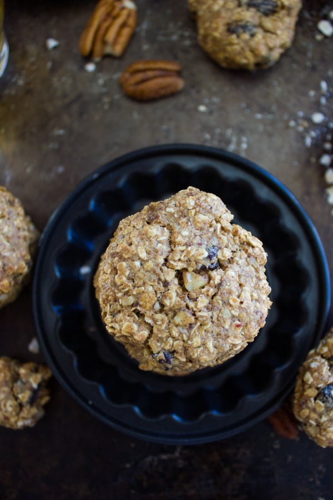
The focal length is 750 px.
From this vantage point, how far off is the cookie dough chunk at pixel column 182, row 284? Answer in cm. Around 28 cm.
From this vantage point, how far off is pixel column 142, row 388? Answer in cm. Around 35 cm.
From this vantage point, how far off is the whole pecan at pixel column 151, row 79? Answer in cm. Around 37 cm.
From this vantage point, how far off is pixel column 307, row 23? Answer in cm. Around 39 cm.
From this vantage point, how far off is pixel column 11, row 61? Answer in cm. Around 39 cm.
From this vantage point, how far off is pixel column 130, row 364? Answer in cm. Around 36 cm.
